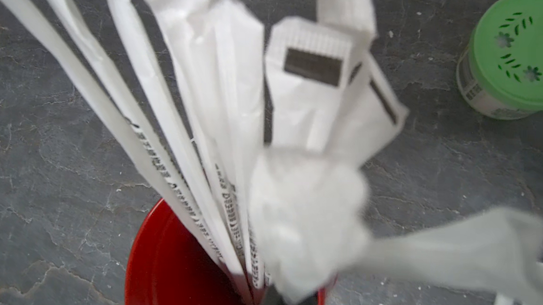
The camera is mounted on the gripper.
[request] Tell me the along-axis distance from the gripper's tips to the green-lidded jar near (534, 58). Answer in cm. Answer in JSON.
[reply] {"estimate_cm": 11.9}
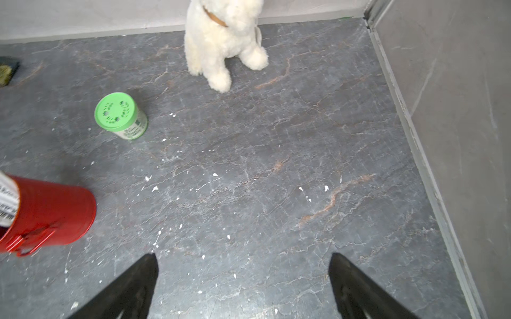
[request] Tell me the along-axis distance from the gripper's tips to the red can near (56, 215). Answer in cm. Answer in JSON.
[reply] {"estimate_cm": 12.1}
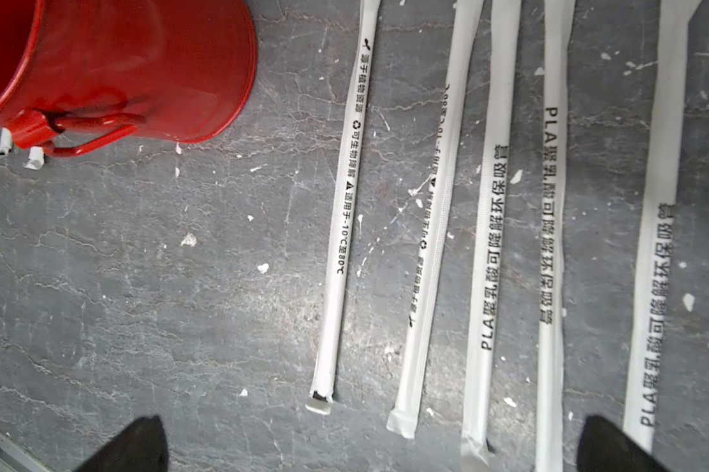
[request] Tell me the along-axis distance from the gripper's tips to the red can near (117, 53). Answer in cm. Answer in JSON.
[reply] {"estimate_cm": 9.9}
